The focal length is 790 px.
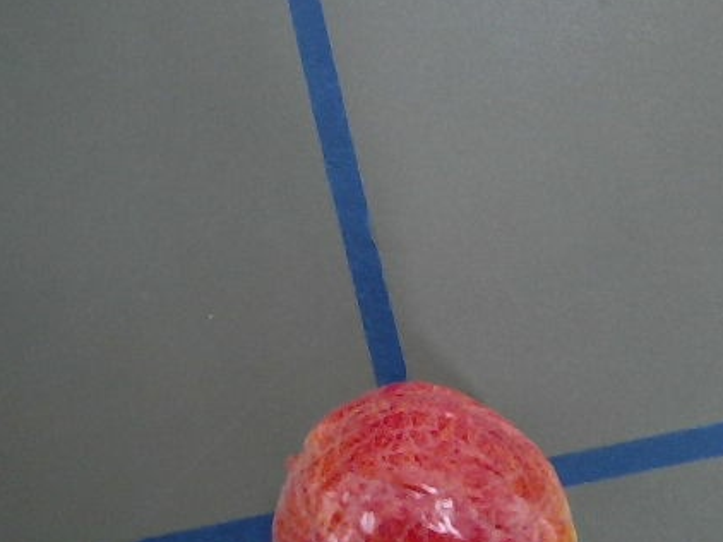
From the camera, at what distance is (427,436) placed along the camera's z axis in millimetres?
188

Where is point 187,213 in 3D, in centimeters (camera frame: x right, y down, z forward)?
(-5.5, -1.8, 25.0)

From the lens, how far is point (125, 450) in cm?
24.9

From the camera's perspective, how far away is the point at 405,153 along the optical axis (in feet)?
0.814

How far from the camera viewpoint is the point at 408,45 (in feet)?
0.816

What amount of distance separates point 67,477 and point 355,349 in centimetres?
10.0

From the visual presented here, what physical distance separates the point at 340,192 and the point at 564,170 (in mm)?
70

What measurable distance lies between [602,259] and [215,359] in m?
0.124

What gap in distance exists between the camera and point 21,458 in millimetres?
250

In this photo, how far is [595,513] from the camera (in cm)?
24.3

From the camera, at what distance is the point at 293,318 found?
248 mm

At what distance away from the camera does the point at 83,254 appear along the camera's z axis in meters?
0.251

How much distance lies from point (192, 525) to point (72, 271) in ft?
0.290

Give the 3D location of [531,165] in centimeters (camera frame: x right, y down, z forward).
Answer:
(5.3, -3.3, 24.7)

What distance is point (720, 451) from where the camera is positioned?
242 mm

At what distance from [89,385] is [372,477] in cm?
11.2

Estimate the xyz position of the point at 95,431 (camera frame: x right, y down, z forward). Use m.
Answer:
(-0.084, 0.051, 0.249)

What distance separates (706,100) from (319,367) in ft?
0.479
